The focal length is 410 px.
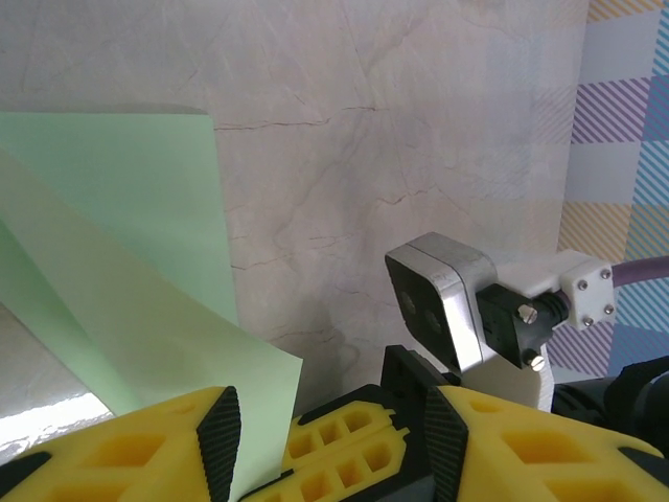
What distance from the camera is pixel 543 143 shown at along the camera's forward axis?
45.3 cm

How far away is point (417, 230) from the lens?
25.4 cm

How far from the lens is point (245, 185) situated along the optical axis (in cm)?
14.9

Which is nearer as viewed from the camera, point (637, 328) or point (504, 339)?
point (504, 339)

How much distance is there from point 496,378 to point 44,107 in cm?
16.4

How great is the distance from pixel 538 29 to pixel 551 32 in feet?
0.155

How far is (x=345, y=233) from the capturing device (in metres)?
0.198

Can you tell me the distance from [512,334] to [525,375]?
28 millimetres

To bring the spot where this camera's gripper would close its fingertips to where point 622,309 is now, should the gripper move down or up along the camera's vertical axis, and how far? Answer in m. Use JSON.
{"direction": "down", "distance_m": 0.046}

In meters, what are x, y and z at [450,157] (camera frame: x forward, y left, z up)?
(0.276, -0.082, 0.064)

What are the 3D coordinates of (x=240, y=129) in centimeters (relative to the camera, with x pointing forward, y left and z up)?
(14.4, 3.1, 4.3)

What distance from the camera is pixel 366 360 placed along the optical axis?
0.227m

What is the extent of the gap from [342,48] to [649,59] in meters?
0.587

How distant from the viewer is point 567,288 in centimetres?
12.7

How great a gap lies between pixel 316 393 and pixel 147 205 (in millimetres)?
121

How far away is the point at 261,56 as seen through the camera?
147mm

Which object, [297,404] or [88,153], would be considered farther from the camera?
[297,404]

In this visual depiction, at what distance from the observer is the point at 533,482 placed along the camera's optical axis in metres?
0.055

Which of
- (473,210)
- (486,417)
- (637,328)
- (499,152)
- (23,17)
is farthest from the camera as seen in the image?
(637,328)

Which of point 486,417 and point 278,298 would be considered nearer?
point 486,417

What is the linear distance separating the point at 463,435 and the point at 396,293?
0.330ft

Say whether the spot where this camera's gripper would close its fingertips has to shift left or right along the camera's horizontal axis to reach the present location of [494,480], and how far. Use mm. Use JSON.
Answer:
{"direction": "right", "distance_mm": 23}

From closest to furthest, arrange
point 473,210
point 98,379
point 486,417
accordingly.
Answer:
point 486,417, point 98,379, point 473,210

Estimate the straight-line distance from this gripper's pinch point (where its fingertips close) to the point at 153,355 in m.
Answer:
0.064

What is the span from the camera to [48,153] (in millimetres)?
101

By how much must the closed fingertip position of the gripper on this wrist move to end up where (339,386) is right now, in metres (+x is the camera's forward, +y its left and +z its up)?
(0.118, -0.005, -0.034)

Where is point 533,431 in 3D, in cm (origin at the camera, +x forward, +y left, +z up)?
(7.0, -3.5, -3.1)
